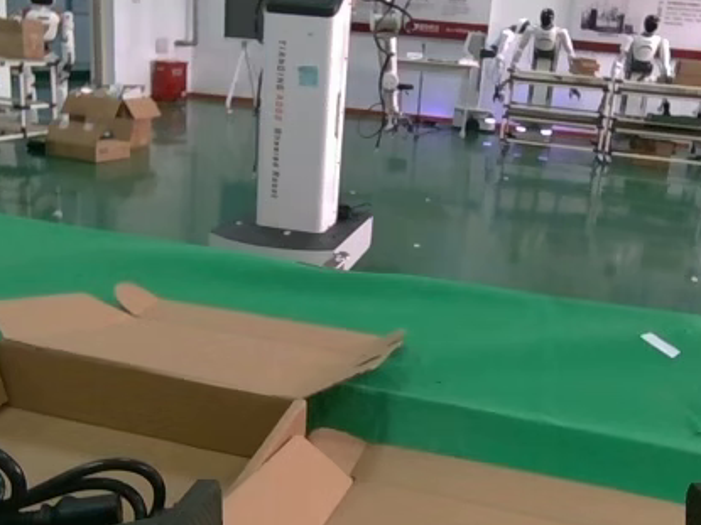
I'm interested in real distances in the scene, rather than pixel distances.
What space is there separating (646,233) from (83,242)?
11.969ft

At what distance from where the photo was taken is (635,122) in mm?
5666

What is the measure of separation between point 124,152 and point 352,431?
4.891 m

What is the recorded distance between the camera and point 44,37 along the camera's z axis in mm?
4885

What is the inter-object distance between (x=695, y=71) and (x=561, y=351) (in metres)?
5.889

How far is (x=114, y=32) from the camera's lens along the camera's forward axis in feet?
20.755

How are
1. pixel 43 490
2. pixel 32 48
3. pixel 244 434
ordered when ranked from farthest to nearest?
pixel 32 48 → pixel 244 434 → pixel 43 490

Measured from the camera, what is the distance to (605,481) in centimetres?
46.4

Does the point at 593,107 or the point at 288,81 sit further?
the point at 593,107

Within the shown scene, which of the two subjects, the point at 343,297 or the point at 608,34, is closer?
the point at 343,297

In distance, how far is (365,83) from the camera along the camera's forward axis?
6.269m

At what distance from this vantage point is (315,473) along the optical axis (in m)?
0.414

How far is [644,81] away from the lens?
555.3 cm

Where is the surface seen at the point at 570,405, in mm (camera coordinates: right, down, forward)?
(181, 118, 537)

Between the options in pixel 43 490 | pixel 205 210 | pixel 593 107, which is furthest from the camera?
pixel 593 107

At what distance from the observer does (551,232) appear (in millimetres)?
3795

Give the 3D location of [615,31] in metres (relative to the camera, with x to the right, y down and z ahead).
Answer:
(2.499, -2.182, 5.928)

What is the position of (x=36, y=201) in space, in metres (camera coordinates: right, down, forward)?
(-1.767, -0.349, 3.859)

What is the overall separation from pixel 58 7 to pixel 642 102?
5.196 meters

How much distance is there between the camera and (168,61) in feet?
22.680

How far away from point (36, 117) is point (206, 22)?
2422mm

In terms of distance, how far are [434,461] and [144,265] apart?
0.479 meters

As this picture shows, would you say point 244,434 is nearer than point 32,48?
Yes
